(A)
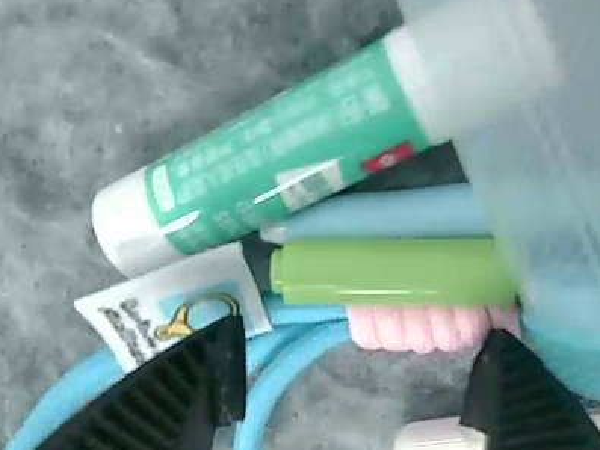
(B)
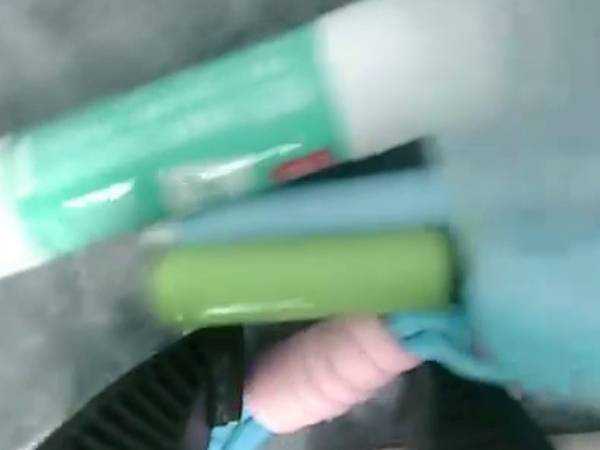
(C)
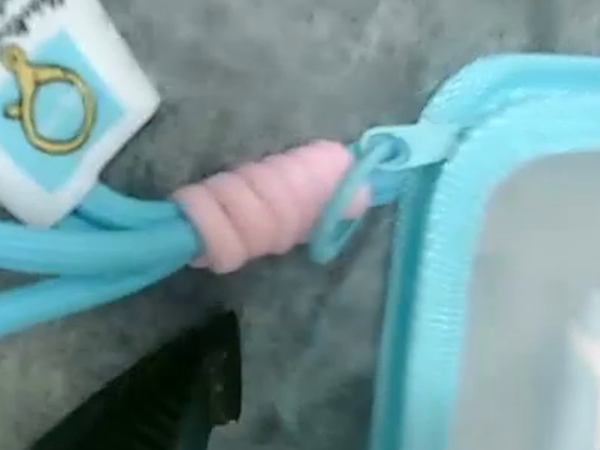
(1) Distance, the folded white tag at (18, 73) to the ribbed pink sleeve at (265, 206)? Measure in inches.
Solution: 1.6
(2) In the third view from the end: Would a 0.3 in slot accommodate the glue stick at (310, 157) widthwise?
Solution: No
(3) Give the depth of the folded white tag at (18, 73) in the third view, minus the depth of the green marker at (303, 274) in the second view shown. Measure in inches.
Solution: -0.8
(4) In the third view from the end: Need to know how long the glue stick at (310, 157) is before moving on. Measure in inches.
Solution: 3.6
